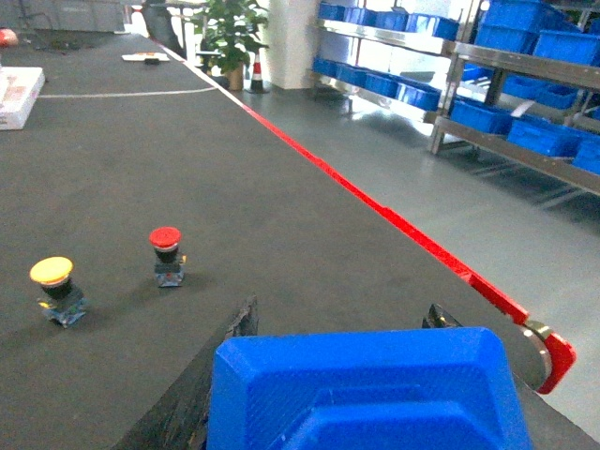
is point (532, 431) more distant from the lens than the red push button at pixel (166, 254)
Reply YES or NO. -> NO
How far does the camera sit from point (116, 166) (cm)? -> around 83.7 centimeters
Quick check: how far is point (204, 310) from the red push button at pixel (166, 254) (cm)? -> around 8.8 centimeters
